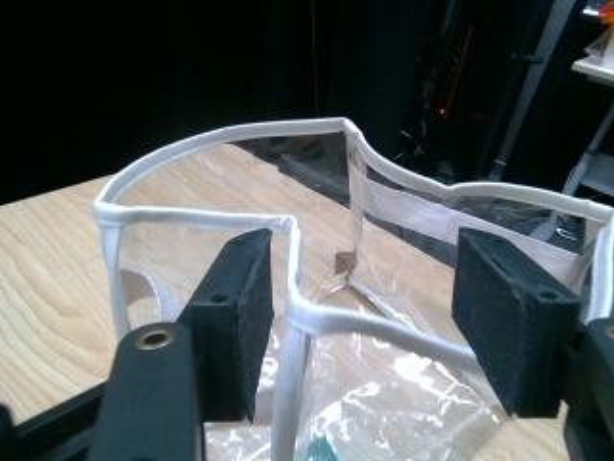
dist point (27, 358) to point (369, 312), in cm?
About 29.8 cm, straight-line.
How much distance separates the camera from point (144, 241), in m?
0.219 m, roughly.
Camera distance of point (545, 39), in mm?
Its depth is about 1647 mm.
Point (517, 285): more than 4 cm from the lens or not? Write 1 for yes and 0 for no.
1
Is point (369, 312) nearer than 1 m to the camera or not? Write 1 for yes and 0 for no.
1
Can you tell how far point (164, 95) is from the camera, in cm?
The depth is 143.7 cm.
